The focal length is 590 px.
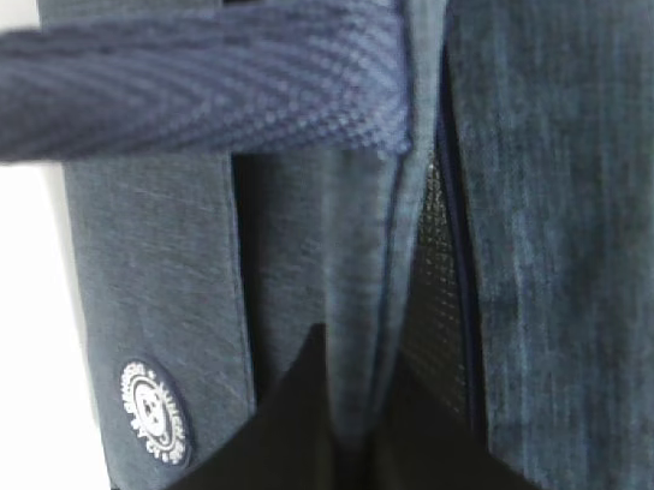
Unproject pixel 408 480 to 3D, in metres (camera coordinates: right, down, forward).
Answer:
(0.009, 0.027, 0.068)

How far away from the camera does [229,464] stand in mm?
72

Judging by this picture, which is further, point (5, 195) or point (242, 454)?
point (5, 195)

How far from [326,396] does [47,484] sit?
269 mm

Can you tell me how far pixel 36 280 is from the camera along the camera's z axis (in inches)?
11.14

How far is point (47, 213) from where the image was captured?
280 mm

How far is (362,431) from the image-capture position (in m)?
0.087

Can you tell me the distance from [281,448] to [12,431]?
26.7cm

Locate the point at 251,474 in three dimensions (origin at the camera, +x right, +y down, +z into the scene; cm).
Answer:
(-0.9, 2.6, 6.9)

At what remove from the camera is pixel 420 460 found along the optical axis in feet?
0.240

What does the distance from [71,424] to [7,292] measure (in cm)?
7.3

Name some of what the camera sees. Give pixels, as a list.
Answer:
- round white logo (156, 412)
- handle (196, 84)

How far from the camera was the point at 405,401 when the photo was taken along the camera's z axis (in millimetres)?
89

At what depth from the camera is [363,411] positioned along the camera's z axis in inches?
3.44

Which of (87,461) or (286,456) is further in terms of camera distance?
(87,461)

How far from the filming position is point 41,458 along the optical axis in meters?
0.298

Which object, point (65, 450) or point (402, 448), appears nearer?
point (402, 448)
